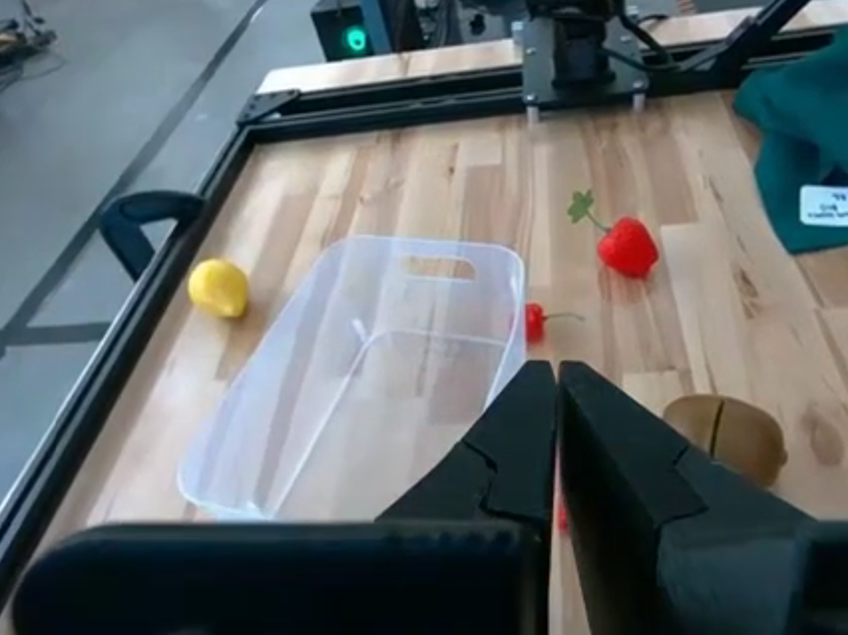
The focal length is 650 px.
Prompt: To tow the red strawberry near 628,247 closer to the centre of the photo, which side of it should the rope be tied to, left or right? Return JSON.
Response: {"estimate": "left"}

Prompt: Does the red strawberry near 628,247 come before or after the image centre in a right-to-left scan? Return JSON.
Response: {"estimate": "before"}

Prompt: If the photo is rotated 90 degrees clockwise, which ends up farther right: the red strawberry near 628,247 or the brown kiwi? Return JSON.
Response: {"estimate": "the red strawberry"}

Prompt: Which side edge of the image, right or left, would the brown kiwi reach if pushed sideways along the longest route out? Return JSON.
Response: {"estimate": "left"}

